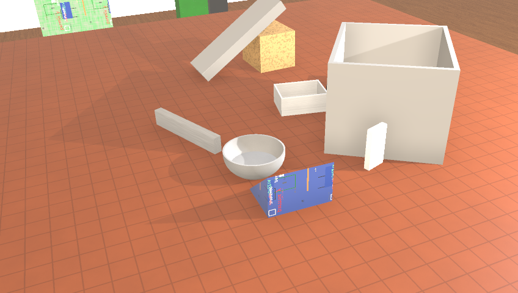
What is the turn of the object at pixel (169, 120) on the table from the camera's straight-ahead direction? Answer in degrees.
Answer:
About 45°
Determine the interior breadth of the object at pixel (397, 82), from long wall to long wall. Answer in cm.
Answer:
About 13.7 cm
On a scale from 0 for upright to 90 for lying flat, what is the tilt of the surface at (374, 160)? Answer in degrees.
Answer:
About 0°
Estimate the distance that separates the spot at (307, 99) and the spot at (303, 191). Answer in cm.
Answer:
About 24.0 cm
